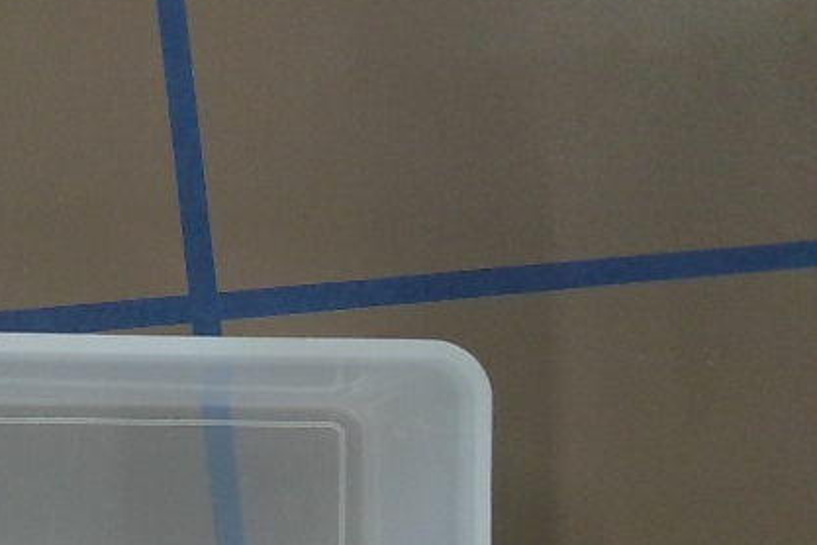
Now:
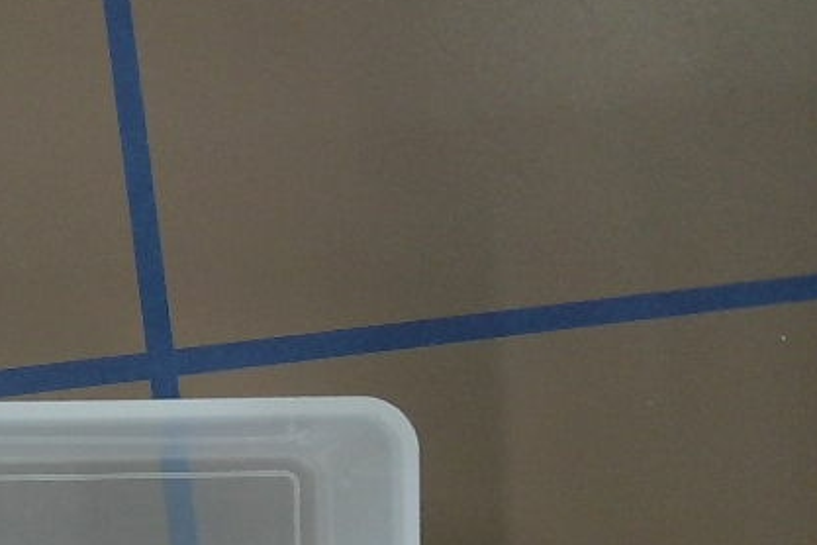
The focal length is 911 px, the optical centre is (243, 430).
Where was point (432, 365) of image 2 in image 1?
[484, 316]
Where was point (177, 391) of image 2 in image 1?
[221, 334]
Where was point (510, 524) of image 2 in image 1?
[558, 482]
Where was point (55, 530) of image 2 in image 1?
[92, 475]
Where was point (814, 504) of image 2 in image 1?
out of view
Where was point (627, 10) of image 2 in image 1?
out of view
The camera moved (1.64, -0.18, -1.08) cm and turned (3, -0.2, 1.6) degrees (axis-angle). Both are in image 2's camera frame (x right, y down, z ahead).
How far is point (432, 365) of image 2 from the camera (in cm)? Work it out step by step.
Same point in image 1: (484, 316)
Lens distortion: small
Corrected for the turn = (484, 316) rotated by (-3, 0.2, -1.6) degrees = (484, 357)
Disparity in x = 484 - 432 = 52 px
Pixels from centre = 484 - 243 = 241 px
Depth = (focal length × move right - pixels from centre × move ahead) / disparity = (911 × 1.64 - 241 × (-1.08)) / 52 = (1494.04 - (-260.28)) / 52 = 1754.32 / 52 = 33.7 cm
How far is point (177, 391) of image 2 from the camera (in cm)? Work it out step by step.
Same point in image 1: (221, 334)
Lens distortion: small
Corrected for the turn = (221, 334) rotated by (-3, 0.2, -1.6) degrees = (222, 383)
Disparity in x = 222 - 177 = 45 px
Pixels from centre = 222 - 243 = -21 px
Depth = (focal length × move right - pixels from centre × move ahead) / disparity = (911 × 1.64 - (-21) × (-1.08)) / 45 = (1494.04 - 22.68) / 45 = 1471.36 / 45 = 32.7 cm
